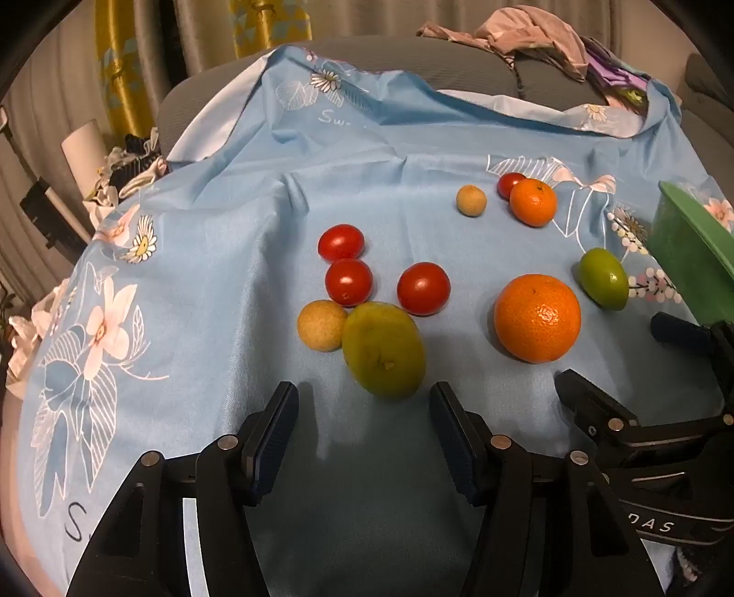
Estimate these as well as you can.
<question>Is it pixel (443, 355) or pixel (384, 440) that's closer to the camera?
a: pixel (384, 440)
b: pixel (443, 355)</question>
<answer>a: pixel (384, 440)</answer>
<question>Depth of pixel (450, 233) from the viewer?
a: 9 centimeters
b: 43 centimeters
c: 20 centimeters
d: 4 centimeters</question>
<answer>c: 20 centimeters</answer>
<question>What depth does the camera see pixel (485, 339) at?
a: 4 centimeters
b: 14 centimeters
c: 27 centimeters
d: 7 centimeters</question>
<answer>b: 14 centimeters</answer>
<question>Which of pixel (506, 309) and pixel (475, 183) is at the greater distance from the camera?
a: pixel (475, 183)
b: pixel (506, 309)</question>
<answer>a: pixel (475, 183)</answer>
